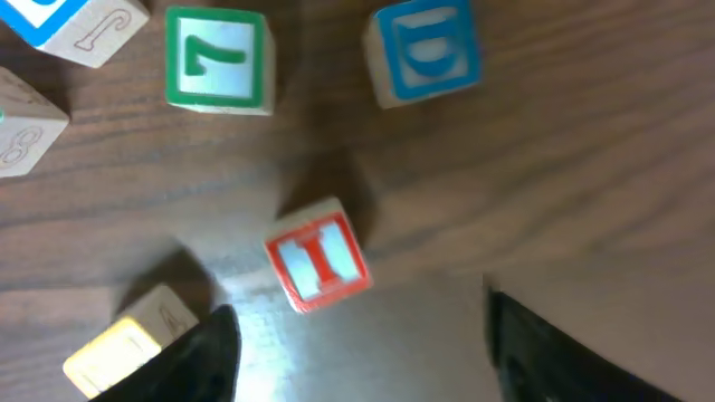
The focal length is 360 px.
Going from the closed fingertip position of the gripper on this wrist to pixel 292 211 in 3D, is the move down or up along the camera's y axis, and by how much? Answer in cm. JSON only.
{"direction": "up", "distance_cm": 3.0}

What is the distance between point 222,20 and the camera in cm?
11.2

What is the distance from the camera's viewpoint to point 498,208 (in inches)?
6.45

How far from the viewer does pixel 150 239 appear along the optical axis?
0.150 meters

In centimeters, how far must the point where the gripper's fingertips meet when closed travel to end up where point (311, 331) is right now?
7.6

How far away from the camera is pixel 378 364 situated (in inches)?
6.67

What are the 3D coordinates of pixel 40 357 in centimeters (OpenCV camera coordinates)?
(-13.3, 6.8, 15.3)

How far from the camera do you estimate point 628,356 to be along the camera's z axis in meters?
0.183

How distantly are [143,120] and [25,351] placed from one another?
11.1 centimetres

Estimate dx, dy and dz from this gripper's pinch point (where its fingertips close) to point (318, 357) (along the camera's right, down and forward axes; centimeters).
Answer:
(-1.6, 3.8, 7.1)

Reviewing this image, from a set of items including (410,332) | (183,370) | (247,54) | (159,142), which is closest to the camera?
(183,370)

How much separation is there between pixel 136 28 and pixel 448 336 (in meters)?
0.185

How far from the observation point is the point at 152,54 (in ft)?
0.459

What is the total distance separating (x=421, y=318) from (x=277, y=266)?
7.9 centimetres

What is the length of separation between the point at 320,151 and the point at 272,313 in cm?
7.4

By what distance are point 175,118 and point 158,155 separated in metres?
0.017

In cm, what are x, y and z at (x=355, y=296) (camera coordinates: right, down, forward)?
(0.1, 4.4, 16.3)

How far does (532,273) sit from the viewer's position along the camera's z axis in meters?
0.170

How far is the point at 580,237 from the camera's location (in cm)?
17.0

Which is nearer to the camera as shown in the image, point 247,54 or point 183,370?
point 183,370

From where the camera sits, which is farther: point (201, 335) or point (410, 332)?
point (410, 332)

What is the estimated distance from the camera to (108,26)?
0.407ft

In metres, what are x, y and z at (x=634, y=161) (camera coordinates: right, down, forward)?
(0.131, -0.018, 0.168)

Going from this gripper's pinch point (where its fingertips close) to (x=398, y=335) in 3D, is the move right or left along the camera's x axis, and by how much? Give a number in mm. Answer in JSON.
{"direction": "right", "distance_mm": 21}

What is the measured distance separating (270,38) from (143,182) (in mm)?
78

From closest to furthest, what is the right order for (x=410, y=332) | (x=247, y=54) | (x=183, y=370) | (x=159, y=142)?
(x=183, y=370), (x=247, y=54), (x=159, y=142), (x=410, y=332)

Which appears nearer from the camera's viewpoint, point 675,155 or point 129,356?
point 129,356
